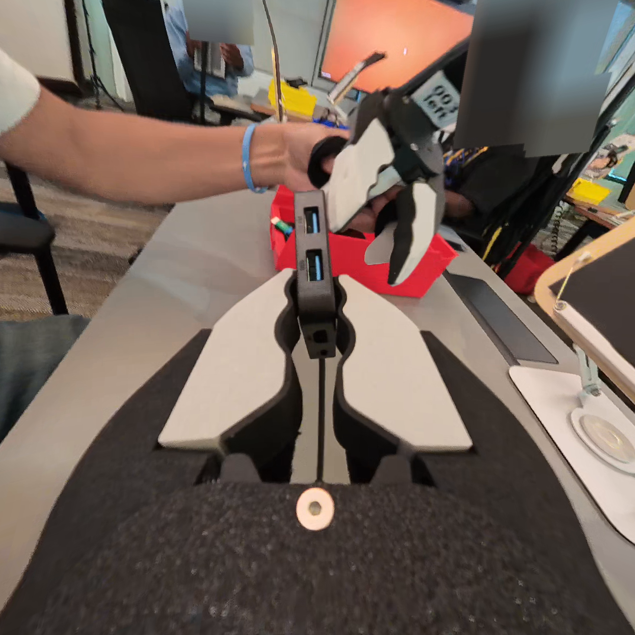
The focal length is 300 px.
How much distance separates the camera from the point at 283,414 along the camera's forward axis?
0.07 m

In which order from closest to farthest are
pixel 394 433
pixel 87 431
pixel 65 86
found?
pixel 394 433
pixel 87 431
pixel 65 86

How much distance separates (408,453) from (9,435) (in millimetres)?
319

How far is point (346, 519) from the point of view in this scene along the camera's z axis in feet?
0.16

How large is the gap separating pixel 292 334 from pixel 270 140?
10.63 inches

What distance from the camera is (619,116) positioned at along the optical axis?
438.8 centimetres

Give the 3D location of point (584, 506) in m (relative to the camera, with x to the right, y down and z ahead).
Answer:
(0.280, 0.197, 0.322)

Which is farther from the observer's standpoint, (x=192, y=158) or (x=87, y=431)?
(x=192, y=158)

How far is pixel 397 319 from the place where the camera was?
3.87 inches

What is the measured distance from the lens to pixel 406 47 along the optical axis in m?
3.01

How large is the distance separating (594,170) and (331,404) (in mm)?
3697

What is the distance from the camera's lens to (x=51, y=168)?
31.7cm

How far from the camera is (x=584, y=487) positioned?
34.0 centimetres

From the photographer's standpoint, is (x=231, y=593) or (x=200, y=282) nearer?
(x=231, y=593)

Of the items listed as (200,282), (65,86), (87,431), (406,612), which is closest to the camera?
(406,612)

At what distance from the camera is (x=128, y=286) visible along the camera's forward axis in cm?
39.1

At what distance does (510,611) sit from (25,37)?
2.499 feet

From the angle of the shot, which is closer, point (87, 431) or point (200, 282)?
point (87, 431)

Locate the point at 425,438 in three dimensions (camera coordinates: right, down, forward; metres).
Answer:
(0.023, 0.026, 0.065)

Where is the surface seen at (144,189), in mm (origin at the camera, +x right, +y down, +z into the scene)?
(-199, -149, 339)

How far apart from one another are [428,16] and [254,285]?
4041 mm

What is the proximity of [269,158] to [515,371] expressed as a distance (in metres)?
0.46

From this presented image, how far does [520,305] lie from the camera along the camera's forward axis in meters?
0.65
